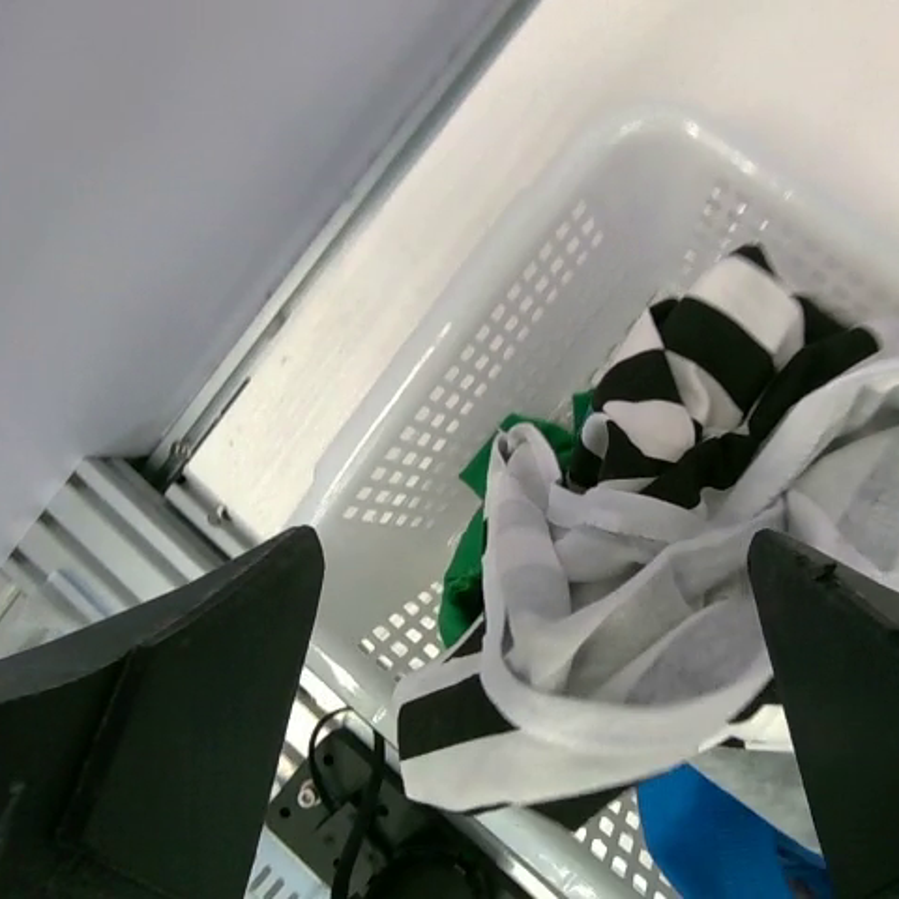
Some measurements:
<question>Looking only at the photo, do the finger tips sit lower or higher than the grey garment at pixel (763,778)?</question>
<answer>Higher.</answer>
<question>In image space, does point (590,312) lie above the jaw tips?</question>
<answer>Yes.</answer>
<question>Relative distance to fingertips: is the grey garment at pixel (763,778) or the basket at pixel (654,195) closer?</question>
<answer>The grey garment.</answer>
